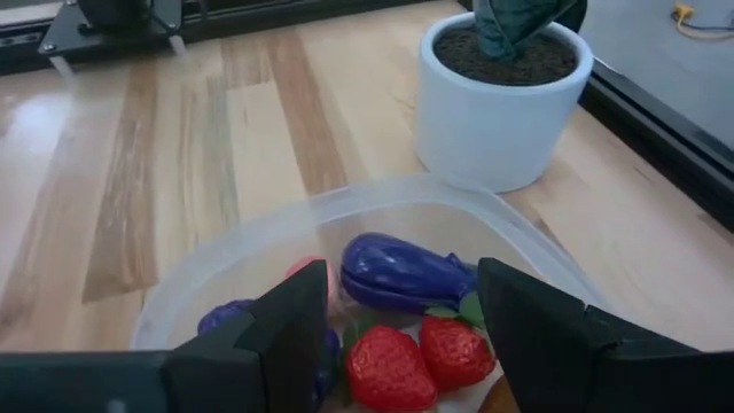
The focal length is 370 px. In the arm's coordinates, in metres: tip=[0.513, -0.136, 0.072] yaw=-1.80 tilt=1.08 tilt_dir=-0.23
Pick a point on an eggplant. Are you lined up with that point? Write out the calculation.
Eggplant: pixel (404, 273)
Going straight down, the gripper lands at: (397, 334)
Gap right in the picture ~ 0.004 m
Gap up in the picture ~ 0.027 m
Picture right, in the arm's axes = (cos(yaw), sin(yaw)) = (cos(-1.80), sin(-1.80)) = (-0.227, -0.974)
Picture up, in the arm's axes = (-sin(yaw), cos(yaw)) = (0.974, -0.227)
Move = gap right * picture right + gap up * picture up = 0.004 * (-0.227, -0.974) + 0.027 * (0.974, -0.227) = (0.025, -0.010) m
Target = tip + move = (0.513, -0.136) + (0.025, -0.010) = (0.538, -0.146) m
Length of the move = sqrt(0.025**2 + (-0.010)**2) = 0.027 m
Lined up (within 0.02 m)? 0.027 >= 0.02, so no
